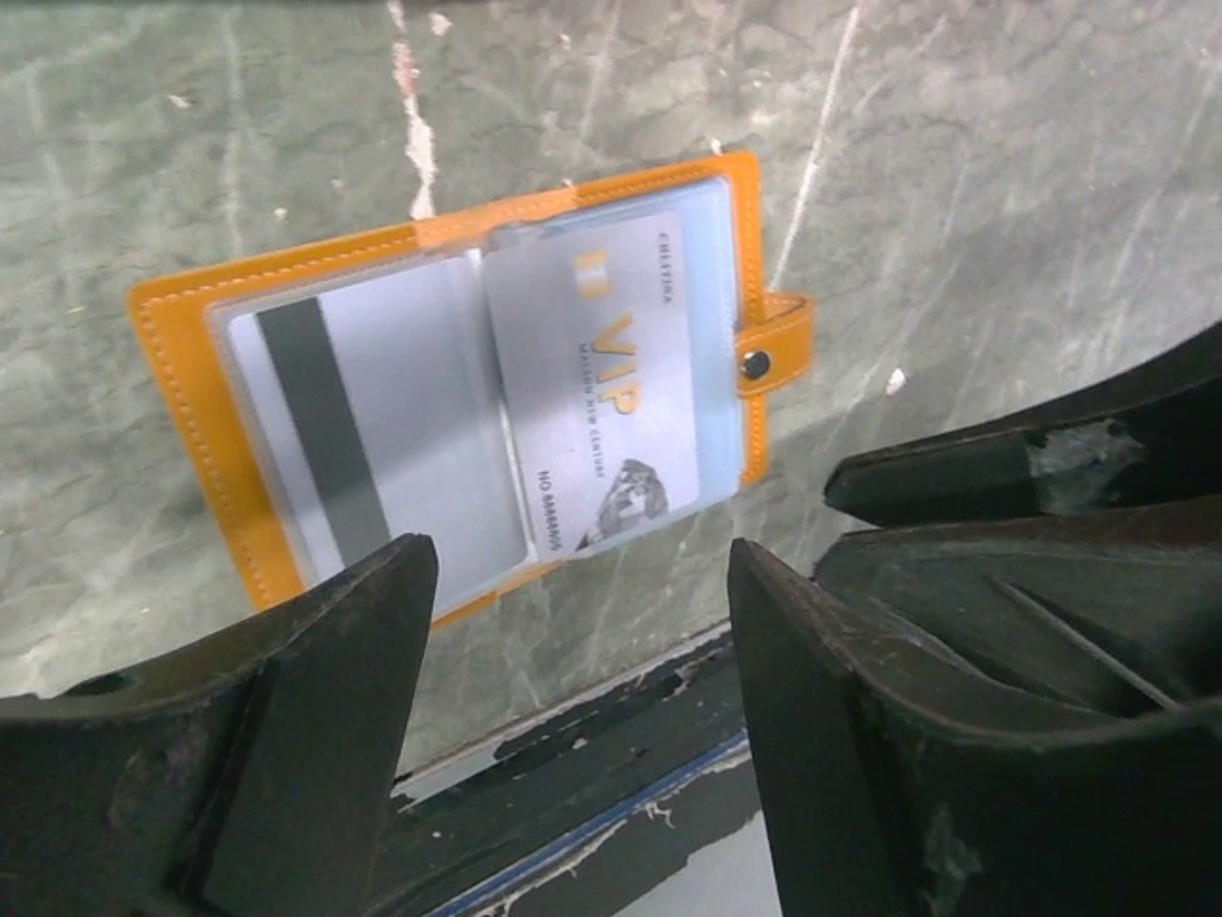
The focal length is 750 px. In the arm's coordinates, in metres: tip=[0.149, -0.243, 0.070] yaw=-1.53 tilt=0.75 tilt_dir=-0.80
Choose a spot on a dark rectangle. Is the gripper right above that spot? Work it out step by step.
Dark rectangle: at (294, 329)
Spot straight below the gripper: (497, 470)
Gap right in the image ~ -0.042 m
Gap up in the image ~ 0.042 m
Image right, in the arm's axes = (cos(yaw), sin(yaw)) = (cos(-1.53), sin(-1.53)) = (0.041, -0.999)
Image up, in the arm's axes = (-sin(yaw), cos(yaw)) = (0.999, 0.041)
Move = gap right * image right + gap up * image up = -0.042 * (0.041, -0.999) + 0.042 * (0.999, 0.041) = (0.040, 0.044) m
Goal = tip + move = (0.149, -0.243) + (0.040, 0.044) = (0.189, -0.199) m
Length of the move = sqrt(0.040**2 + 0.044**2) = 0.059 m
Lined up (within 0.02 m)? 0.059 >= 0.02, so no
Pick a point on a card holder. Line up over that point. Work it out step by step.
Card holder: at (527, 381)
Spot straight below the gripper: (497, 470)
Gap right in the image ~ 0.009 m
Gap up in the image ~ 0.023 m
Image right, in the arm's axes = (cos(yaw), sin(yaw)) = (cos(-1.53), sin(-1.53)) = (0.041, -0.999)
Image up, in the arm's axes = (-sin(yaw), cos(yaw)) = (0.999, 0.041)
Move = gap right * image right + gap up * image up = 0.009 * (0.041, -0.999) + 0.023 * (0.999, 0.041) = (0.023, -0.008) m
Goal = tip + move = (0.149, -0.243) + (0.023, -0.008) = (0.172, -0.251) m
Length of the move = sqrt(0.023**2 + (-0.008)**2) = 0.024 m
Already lined up (within 0.02 m)? 0.024 >= 0.02, so no
